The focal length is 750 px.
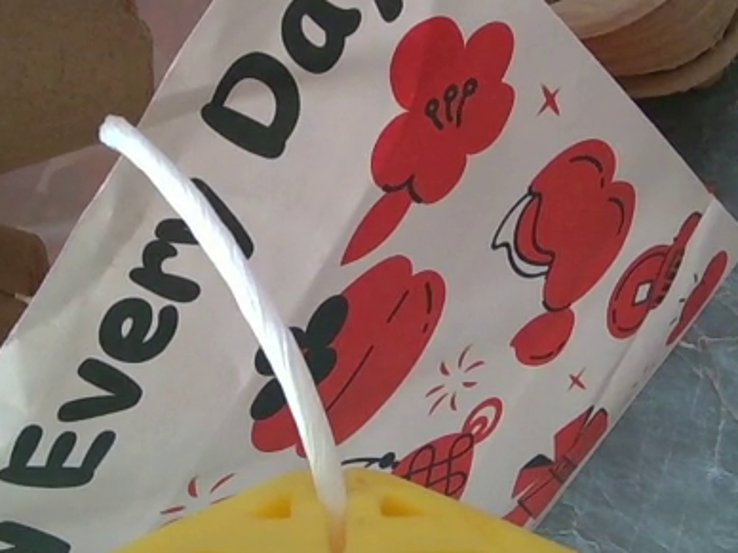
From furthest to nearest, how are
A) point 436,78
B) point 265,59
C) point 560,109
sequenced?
point 560,109 → point 436,78 → point 265,59

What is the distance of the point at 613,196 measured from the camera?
0.682 feet

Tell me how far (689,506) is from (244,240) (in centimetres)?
23.6

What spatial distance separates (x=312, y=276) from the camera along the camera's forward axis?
15.0 centimetres

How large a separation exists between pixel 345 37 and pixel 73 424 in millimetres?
83

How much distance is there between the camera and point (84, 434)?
132mm

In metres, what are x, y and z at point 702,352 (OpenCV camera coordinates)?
(0.133, 0.030, 0.303)

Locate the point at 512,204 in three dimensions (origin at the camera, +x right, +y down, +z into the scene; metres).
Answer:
(0.035, -0.018, 0.182)

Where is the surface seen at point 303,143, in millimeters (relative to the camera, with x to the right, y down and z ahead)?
(-12, -24, 133)

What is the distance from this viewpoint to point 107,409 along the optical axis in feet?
0.437

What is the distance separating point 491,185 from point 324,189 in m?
0.049

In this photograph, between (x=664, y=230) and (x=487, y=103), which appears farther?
(x=664, y=230)

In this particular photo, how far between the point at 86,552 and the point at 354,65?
10.6 centimetres

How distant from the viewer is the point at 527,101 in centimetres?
16.6

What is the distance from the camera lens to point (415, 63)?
0.455 feet

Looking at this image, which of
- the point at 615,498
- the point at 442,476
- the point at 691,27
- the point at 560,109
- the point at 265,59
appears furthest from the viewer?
the point at 615,498

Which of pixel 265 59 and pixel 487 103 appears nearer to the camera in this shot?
pixel 265 59

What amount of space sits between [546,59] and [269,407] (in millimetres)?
96

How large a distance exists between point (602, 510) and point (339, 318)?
0.202 meters

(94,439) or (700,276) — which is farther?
(700,276)

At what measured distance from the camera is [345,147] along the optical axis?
0.139m

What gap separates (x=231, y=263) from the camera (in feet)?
0.296

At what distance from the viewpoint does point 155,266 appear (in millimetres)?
126
